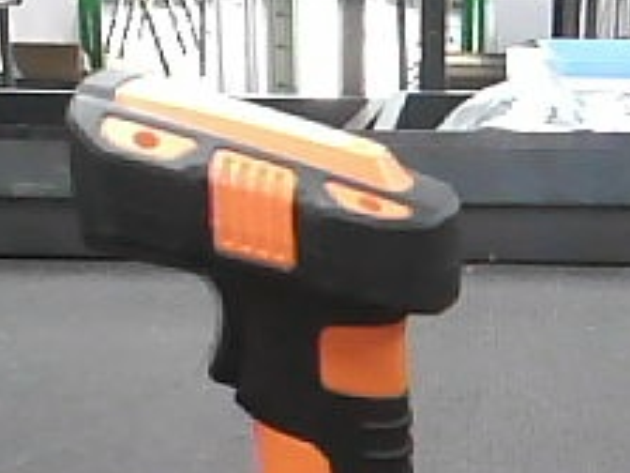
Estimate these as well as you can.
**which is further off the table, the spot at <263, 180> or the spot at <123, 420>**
It's the spot at <263, 180>.

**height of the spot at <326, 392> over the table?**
It's 10.8 centimeters up.

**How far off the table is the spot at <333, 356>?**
Its height is 11.8 centimeters.

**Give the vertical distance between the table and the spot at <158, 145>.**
It's 17.7 centimeters up.

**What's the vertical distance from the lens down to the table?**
It's 24.1 centimeters up.

